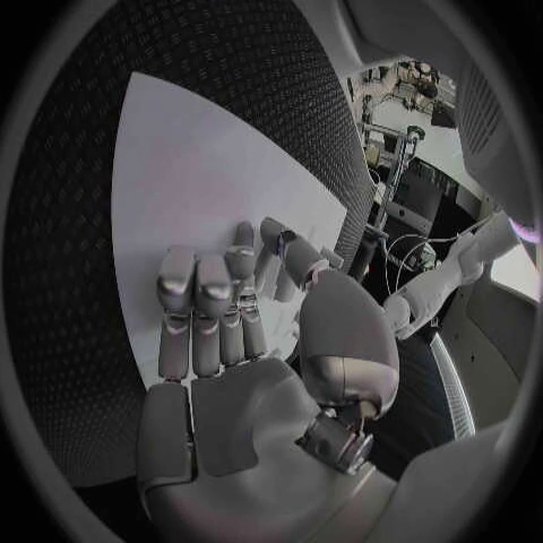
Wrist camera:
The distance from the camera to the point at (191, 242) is 10.1 cm.
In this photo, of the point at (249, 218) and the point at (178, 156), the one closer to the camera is the point at (178, 156).
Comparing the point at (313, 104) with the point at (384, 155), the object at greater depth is the point at (384, 155).
